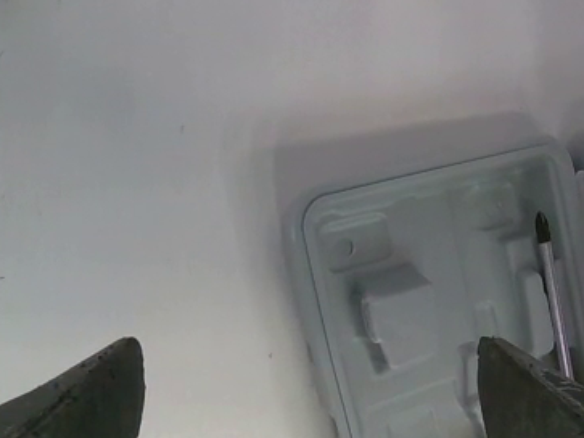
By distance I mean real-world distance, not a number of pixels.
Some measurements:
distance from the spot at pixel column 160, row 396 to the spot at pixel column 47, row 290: 0.051 m
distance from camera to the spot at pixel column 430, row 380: 0.236 m
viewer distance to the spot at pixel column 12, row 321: 0.198 m
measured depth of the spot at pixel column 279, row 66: 0.231 m
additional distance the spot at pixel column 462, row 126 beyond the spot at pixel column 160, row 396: 0.044 m
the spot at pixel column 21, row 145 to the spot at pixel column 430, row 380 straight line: 0.166 m
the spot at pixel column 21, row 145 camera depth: 0.202 m
